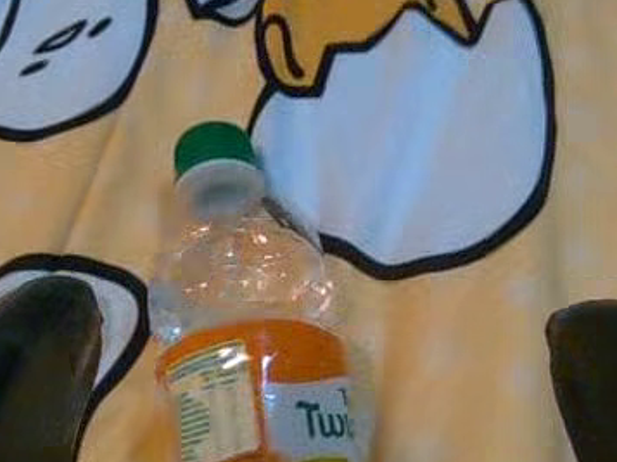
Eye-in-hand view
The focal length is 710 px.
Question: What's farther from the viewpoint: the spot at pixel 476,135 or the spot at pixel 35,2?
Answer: the spot at pixel 35,2

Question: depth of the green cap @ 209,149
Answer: 9.6in

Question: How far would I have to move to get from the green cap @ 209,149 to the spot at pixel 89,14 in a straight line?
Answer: 4.6in

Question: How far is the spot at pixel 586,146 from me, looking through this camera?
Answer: 9.6in

